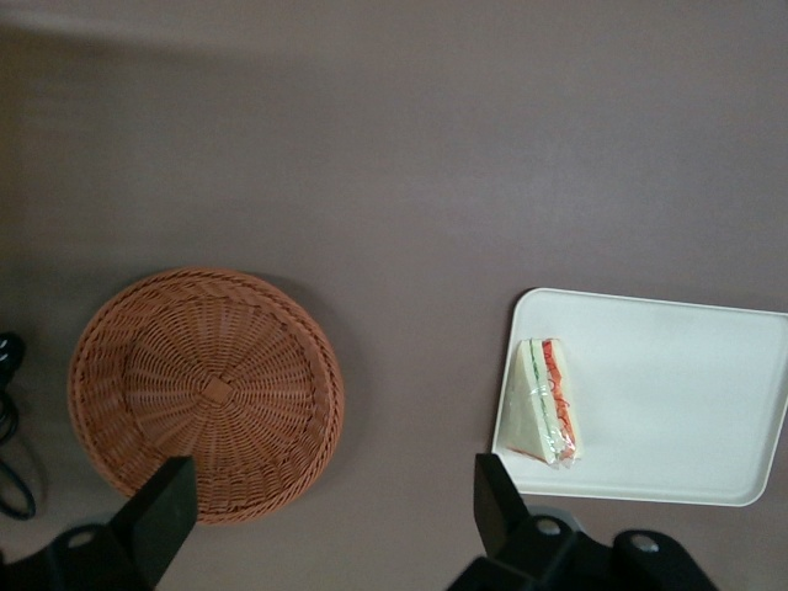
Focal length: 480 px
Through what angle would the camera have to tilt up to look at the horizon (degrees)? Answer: 80°
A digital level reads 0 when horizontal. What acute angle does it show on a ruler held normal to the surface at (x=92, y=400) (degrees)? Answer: 31°
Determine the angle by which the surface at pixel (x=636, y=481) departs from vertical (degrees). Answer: 90°
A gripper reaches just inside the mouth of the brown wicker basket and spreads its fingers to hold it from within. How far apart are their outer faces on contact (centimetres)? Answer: 27.0 cm
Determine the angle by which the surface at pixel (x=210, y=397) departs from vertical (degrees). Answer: 87°
